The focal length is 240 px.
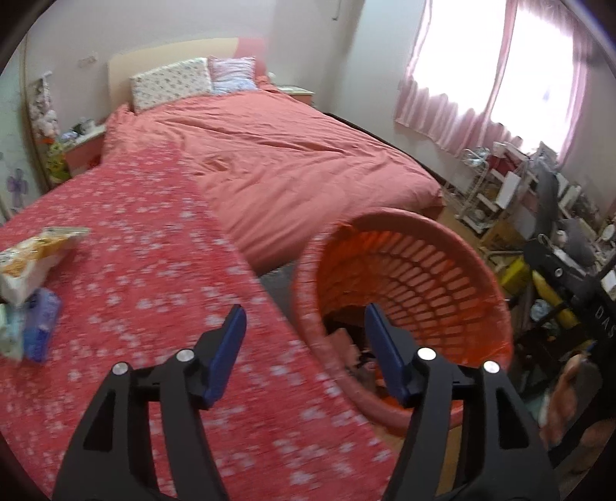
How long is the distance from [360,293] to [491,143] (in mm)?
1961

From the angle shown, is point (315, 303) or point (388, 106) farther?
point (388, 106)

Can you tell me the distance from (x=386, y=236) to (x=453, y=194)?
202.4 centimetres

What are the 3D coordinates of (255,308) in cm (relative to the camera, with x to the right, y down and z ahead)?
(-4.0, 4.3, 17.5)

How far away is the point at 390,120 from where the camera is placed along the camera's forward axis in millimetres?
2162

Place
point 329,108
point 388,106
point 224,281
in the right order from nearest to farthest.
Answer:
point 224,281 → point 388,106 → point 329,108

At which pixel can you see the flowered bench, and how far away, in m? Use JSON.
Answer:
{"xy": [161, 215], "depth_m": 0.222}

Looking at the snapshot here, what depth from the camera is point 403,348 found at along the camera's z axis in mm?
79

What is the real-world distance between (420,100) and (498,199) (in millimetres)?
1216

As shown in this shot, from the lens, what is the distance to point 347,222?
0.897ft

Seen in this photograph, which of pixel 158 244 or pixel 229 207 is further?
pixel 229 207

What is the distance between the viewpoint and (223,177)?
701mm

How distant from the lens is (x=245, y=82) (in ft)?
5.229

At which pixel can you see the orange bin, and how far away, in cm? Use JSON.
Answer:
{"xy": [462, 265], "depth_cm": 28.8}

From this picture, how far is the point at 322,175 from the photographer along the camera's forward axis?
0.786 meters

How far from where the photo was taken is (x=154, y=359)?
0.426 ft

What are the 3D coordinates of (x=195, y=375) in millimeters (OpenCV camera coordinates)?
(-38, 41, 65)

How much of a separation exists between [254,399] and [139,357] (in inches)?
3.51

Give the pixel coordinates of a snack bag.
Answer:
(34,254)

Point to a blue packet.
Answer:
(40,328)

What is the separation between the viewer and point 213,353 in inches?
2.94
